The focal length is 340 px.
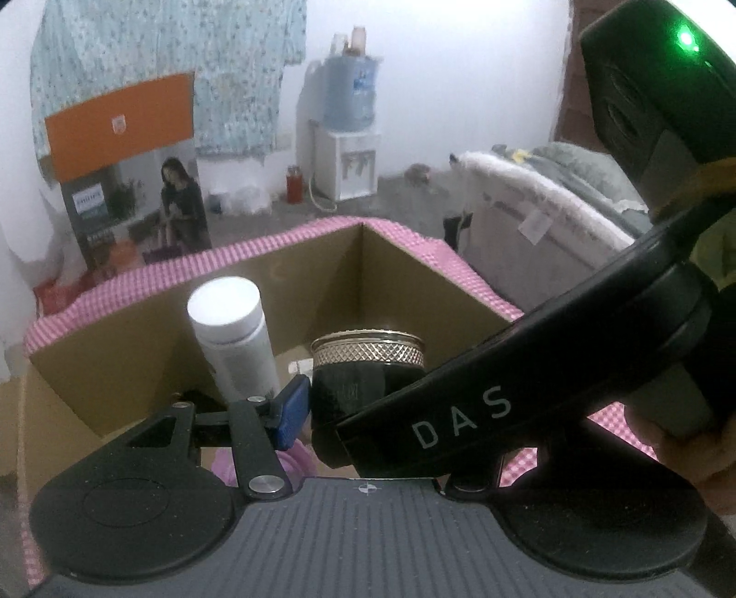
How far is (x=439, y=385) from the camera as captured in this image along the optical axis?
0.068m

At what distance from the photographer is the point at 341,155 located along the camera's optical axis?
1.475 metres

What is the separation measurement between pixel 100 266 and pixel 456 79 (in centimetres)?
199.3

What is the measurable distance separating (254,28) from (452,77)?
1151 mm

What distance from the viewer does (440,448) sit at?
0.071m

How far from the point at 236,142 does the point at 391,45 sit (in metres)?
0.928

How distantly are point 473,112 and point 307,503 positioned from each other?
7.570ft

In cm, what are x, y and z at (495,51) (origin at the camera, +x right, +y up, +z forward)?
(79.5, 159.8, 165.5)

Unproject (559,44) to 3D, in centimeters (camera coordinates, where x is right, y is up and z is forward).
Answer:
(147.0, 201.0, 180.5)

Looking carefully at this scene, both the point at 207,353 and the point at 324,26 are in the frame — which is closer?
the point at 207,353

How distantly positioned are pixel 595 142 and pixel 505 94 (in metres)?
0.850

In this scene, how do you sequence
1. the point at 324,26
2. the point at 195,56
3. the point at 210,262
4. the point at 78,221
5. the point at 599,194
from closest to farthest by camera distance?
the point at 210,262 < the point at 599,194 < the point at 78,221 < the point at 195,56 < the point at 324,26

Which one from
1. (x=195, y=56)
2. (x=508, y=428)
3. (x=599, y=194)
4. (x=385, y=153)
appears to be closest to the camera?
(x=508, y=428)

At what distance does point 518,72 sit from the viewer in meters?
1.828

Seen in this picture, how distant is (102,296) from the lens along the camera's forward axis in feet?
1.004

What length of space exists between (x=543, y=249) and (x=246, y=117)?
1.377m

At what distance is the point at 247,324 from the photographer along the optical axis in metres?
0.201

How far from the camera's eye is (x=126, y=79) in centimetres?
92.1

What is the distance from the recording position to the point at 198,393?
0.251 metres

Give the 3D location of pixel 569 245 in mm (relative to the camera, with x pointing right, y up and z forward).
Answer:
(340, 97, 514)

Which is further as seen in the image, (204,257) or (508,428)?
(204,257)

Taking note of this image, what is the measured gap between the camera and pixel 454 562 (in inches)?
1.61

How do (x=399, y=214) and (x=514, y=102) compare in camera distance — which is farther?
(x=514, y=102)
